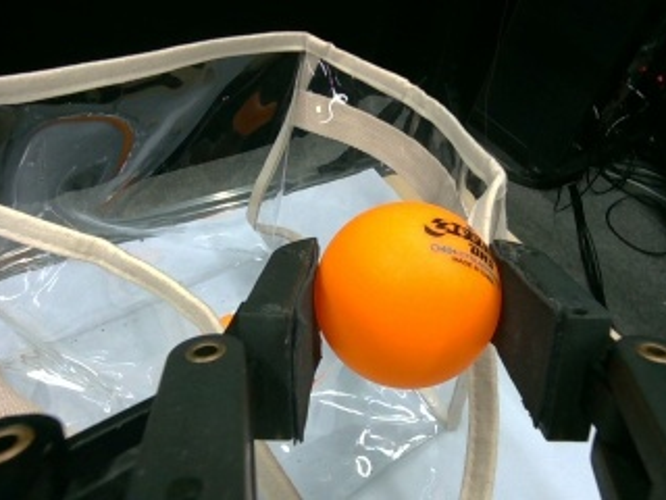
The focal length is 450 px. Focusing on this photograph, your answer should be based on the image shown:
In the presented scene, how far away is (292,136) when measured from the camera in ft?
1.069

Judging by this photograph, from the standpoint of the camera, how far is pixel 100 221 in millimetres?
290

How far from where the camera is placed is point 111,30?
672 mm

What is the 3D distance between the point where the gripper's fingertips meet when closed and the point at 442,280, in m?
0.030

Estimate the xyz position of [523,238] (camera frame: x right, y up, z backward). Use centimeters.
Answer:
(59.3, 3.6, -136.5)

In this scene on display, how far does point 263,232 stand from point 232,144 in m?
0.086

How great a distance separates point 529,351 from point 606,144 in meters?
1.794

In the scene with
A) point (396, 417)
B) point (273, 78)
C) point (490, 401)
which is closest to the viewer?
point (490, 401)

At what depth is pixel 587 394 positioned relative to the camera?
70 millimetres

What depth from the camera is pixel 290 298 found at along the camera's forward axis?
77mm

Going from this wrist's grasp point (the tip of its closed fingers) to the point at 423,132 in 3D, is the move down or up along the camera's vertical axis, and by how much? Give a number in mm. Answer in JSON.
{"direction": "up", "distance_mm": 75}

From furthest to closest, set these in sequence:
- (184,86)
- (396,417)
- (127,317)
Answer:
(127,317) > (396,417) > (184,86)

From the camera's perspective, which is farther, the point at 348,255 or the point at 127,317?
the point at 127,317

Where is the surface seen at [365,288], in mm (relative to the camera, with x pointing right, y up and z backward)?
(6, -7, -83)

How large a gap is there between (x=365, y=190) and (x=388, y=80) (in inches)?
8.42

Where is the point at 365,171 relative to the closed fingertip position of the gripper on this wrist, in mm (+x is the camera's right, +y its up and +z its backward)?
(18, 91, -379)

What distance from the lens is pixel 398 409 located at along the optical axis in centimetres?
32.0

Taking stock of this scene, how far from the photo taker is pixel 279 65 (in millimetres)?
285

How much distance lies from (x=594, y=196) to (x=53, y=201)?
65.45 inches

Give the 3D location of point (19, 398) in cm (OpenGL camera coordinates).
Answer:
(-12.0, -5.7, -18.3)

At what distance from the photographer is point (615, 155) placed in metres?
1.611

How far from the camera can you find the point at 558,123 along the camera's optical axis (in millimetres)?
1397

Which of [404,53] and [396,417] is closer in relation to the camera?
[396,417]

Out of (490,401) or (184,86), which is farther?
(184,86)

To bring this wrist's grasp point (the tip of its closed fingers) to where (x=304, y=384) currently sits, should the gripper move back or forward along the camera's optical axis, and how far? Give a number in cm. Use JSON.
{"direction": "back", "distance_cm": 2.9}

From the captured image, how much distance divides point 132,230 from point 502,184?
24.3cm

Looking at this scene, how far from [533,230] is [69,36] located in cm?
126.9
